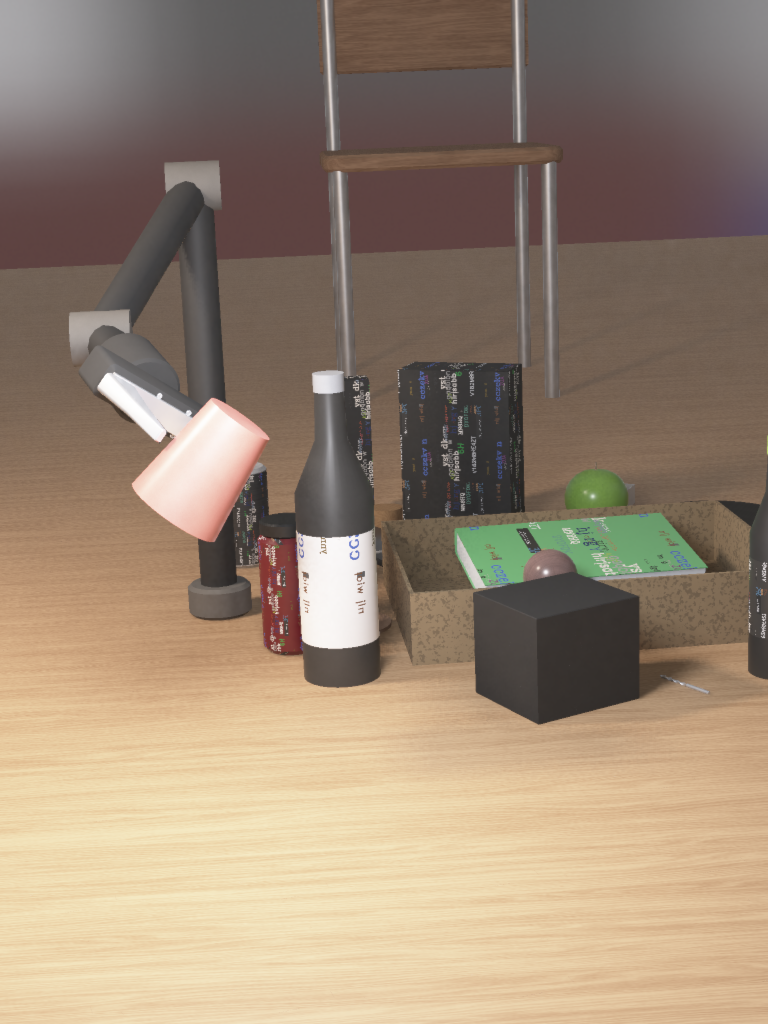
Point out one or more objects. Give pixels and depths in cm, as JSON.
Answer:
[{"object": "box", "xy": [461, 439], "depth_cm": 207.6}, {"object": "jar", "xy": [280, 584], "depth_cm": 167.5}]

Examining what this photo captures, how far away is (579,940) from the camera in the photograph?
110.0 centimetres

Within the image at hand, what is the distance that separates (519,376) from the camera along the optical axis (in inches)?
82.00

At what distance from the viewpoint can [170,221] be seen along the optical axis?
5.615 ft

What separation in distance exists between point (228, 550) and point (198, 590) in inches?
2.17

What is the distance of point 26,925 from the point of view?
3.779 ft

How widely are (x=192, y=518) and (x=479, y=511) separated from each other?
783mm

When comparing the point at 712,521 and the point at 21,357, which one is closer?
the point at 712,521

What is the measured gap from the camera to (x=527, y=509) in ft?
7.422

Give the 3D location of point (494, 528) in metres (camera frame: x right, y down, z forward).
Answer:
(0.125, 0.019, 1.867)

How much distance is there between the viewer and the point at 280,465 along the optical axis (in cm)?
260.6

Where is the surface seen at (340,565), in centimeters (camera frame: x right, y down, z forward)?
(-4.1, 5.1, 156.9)

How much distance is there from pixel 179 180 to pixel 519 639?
634mm

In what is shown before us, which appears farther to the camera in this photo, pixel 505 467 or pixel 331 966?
pixel 505 467

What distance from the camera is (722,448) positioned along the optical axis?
8.523ft

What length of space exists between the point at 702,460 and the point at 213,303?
39.64 inches

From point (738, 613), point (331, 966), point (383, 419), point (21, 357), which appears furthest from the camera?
point (21, 357)

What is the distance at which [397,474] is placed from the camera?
2509mm
